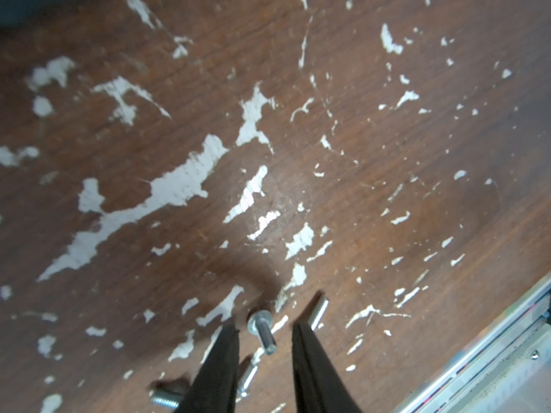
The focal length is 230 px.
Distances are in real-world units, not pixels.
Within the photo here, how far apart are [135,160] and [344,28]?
0.258ft

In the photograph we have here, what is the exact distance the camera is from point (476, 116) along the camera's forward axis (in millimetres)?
117

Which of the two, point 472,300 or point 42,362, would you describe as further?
point 472,300

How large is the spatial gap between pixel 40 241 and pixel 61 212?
0.01 m

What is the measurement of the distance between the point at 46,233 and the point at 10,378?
0.05 meters

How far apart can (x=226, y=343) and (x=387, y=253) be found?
0.09 metres

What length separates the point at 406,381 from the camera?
0.18 m

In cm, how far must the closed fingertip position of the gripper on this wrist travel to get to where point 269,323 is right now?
0.9

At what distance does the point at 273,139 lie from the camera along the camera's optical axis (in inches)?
3.19

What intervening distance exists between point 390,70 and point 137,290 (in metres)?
0.12

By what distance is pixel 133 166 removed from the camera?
67mm

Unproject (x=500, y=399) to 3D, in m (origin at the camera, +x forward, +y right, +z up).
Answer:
(0.256, 0.233, -0.188)

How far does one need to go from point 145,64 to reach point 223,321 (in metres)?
0.09

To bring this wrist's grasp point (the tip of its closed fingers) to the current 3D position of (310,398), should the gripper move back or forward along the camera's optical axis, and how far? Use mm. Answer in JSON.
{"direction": "back", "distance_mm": 22}

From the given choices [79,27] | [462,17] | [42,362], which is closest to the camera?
[79,27]

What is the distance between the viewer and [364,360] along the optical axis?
146mm

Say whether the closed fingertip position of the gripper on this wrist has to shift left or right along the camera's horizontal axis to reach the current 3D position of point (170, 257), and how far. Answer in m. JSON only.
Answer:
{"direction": "left", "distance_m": 0.032}

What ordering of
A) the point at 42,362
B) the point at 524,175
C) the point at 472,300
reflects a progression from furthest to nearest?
the point at 472,300 → the point at 524,175 → the point at 42,362

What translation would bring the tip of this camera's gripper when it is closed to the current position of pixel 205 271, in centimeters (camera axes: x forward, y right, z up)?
(-0.9, -2.1, 2.7)

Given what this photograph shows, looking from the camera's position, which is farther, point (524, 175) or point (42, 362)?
point (524, 175)

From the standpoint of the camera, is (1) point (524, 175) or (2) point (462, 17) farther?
(1) point (524, 175)

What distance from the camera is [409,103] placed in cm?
9.9

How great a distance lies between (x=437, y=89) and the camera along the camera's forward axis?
0.335 ft

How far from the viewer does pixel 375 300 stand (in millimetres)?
131

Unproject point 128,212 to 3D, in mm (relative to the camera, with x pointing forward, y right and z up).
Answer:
(70, -46, -2)

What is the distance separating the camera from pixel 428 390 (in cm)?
19.7

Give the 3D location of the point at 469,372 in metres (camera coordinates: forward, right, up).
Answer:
(0.217, 0.170, -0.137)
